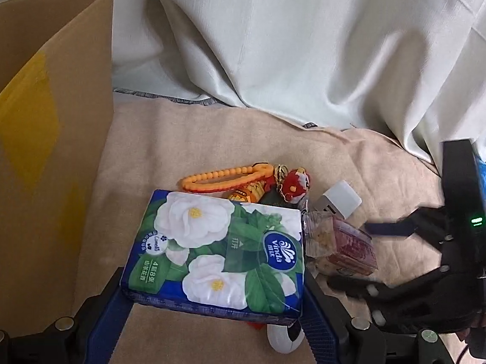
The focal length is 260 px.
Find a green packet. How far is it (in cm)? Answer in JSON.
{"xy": [206, 255], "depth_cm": 10.8}
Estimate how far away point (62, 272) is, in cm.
16.8
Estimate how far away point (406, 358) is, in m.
0.054
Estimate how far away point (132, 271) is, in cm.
10.1
